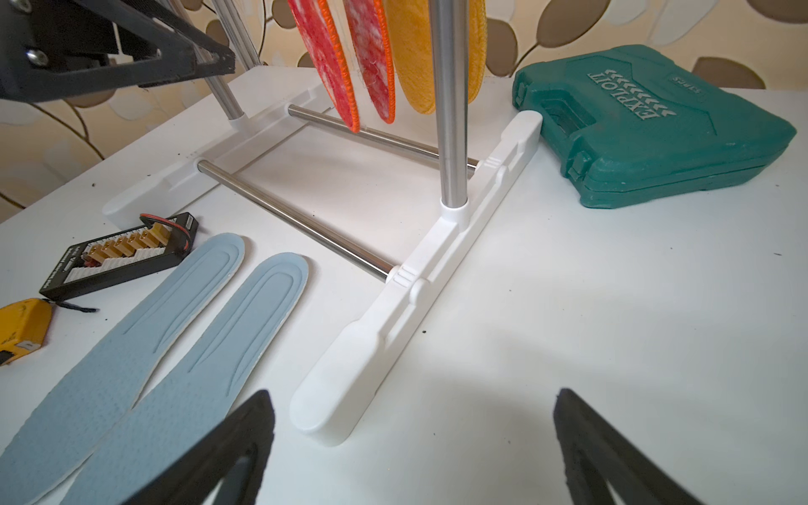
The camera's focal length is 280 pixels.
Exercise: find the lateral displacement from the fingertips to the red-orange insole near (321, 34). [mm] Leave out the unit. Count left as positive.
67
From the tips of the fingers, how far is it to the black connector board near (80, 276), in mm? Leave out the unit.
430
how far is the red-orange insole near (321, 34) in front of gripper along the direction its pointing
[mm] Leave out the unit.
184
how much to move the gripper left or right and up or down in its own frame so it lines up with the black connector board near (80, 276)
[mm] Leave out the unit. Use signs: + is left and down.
[371, 80]
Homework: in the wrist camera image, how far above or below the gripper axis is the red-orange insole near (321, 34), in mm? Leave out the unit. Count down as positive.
-125
